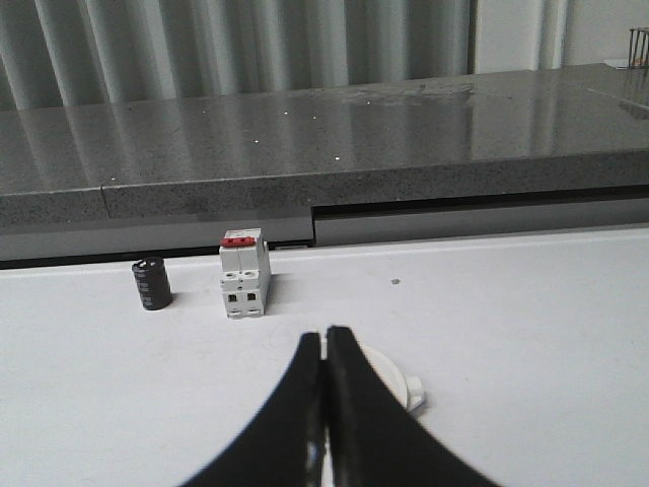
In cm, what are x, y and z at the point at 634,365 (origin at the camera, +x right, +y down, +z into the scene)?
(23.4, 10.0, 37.6)

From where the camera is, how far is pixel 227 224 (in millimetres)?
578

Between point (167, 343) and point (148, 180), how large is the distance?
20.9cm

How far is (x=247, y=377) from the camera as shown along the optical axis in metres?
0.397

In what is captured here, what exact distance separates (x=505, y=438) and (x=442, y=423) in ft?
0.131

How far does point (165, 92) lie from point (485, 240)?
2.479 feet

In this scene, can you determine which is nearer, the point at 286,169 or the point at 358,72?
the point at 286,169

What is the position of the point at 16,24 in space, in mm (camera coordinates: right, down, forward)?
(-600, -408, 991)

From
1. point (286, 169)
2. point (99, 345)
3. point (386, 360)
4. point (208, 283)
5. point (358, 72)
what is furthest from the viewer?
point (358, 72)

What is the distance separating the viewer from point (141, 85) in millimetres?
1054

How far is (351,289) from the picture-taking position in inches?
19.78

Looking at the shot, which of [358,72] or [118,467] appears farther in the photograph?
[358,72]

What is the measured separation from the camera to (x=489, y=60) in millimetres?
1063

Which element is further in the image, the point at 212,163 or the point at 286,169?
the point at 212,163

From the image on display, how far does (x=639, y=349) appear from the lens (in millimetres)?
392

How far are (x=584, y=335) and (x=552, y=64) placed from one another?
84.1cm

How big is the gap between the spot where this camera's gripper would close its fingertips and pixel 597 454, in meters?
0.275

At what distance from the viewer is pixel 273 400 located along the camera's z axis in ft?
0.274

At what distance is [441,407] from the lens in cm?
35.3

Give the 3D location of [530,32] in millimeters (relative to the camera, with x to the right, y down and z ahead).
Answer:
(434, -412, 1044)

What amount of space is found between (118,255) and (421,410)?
413 mm

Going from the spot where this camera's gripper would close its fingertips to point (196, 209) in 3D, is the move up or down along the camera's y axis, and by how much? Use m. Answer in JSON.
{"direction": "up", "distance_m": 0.057}

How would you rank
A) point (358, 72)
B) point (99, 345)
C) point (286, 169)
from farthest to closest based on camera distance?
point (358, 72)
point (286, 169)
point (99, 345)

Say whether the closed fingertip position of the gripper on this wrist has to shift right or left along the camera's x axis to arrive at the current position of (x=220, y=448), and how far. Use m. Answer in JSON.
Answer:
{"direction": "left", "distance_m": 0.070}

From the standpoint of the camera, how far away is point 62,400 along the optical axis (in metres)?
0.388

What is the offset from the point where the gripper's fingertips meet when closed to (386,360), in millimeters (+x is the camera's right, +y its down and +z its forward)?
(46, 65, 260)

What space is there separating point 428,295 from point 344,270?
0.326ft
